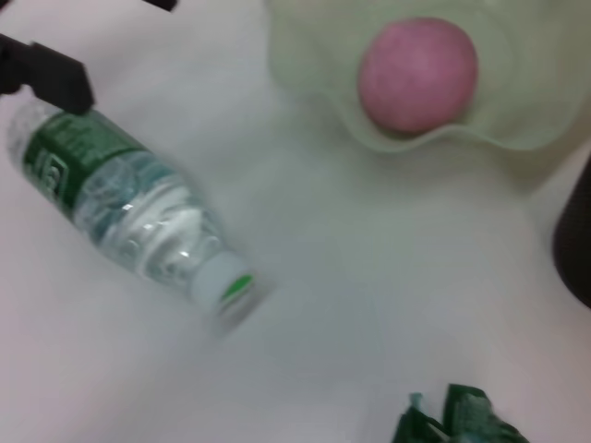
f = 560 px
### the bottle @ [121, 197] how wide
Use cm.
5.7

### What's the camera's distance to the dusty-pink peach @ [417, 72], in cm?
28.8

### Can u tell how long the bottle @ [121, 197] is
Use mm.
180

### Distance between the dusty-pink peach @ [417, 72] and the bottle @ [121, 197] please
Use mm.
164

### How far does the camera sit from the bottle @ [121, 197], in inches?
11.2

